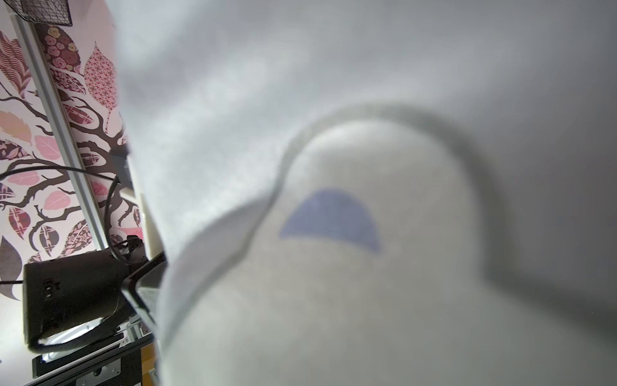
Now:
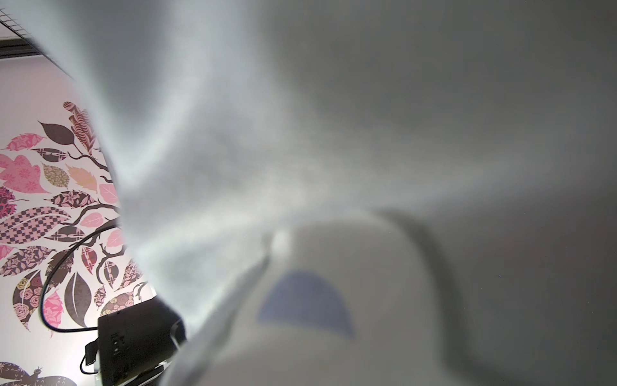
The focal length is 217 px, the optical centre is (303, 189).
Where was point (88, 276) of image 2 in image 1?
[18, 241]
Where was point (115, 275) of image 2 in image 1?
[54, 242]
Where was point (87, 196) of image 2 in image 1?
[17, 147]
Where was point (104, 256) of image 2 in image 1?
[40, 219]
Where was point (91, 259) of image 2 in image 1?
[22, 222]
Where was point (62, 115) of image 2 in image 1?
out of view
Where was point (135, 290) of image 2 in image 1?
hidden
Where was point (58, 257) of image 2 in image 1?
out of view
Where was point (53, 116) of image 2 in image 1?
out of view
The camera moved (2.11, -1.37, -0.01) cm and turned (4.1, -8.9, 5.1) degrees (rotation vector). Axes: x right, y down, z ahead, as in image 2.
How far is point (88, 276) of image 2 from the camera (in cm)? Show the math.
Match in image 1: (18, 241)
Lens distortion: small
Without the rotation = (18, 241) rotated by (-4.1, 8.9, -5.1) degrees = (95, 268)
Shift in y = 268 - 276 = -8 px, too small to triangulate
Estimated depth: about 64.7 cm
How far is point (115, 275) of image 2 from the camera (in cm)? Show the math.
Match in image 1: (54, 242)
Lens distortion: small
Without the rotation = (54, 242) rotated by (-4.1, 8.9, -5.1) degrees = (122, 268)
Shift in x = 122 - 115 = 7 px, too small to triangulate
Estimated depth: about 66.8 cm
